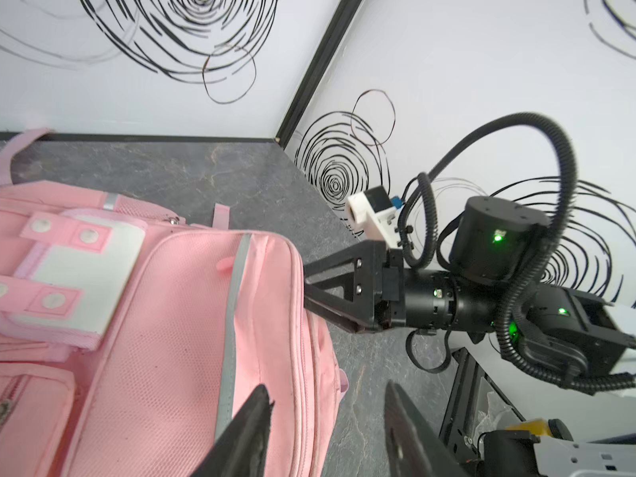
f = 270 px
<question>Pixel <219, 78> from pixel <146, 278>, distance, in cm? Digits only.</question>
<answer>46</answer>
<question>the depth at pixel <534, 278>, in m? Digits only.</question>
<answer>0.21</answer>
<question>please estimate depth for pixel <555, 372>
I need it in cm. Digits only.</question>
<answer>20</answer>
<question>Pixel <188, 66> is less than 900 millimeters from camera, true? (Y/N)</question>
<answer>Y</answer>
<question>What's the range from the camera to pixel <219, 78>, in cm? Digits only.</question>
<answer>56</answer>
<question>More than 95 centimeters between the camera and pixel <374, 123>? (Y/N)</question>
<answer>N</answer>
